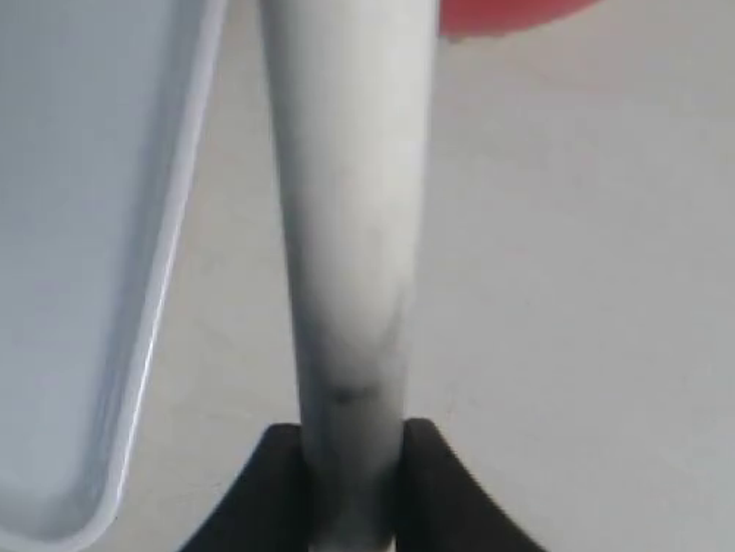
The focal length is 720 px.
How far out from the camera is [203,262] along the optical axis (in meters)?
0.25

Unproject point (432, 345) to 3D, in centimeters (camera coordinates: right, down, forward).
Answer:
(2.2, 2.4, 24.7)

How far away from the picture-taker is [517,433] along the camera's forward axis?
0.809ft

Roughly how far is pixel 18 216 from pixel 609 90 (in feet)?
0.68

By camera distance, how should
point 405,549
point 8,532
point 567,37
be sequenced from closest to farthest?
point 405,549
point 567,37
point 8,532

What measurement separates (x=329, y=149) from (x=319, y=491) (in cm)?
5.6

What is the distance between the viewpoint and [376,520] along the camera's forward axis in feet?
0.35

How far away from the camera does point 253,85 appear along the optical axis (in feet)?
0.81

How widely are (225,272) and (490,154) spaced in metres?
0.10

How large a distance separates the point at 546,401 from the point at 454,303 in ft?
0.15

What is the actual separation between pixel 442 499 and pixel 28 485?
22.9 centimetres

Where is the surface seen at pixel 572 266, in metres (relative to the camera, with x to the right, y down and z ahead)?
(0.067, -0.003, 0.240)

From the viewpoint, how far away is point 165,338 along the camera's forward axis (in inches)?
10.10

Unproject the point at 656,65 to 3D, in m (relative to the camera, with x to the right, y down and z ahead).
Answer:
(0.090, -0.066, 0.232)

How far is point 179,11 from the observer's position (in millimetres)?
246

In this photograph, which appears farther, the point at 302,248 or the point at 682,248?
the point at 682,248

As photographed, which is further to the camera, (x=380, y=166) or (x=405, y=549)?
(x=405, y=549)

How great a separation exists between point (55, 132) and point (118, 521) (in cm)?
14.4

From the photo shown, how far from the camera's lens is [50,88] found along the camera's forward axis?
254 millimetres

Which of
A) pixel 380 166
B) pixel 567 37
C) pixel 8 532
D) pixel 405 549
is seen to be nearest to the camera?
pixel 380 166

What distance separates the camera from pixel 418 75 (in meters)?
0.07

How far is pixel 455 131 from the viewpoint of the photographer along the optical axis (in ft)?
0.79

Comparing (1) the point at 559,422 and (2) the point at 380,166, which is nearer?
(2) the point at 380,166
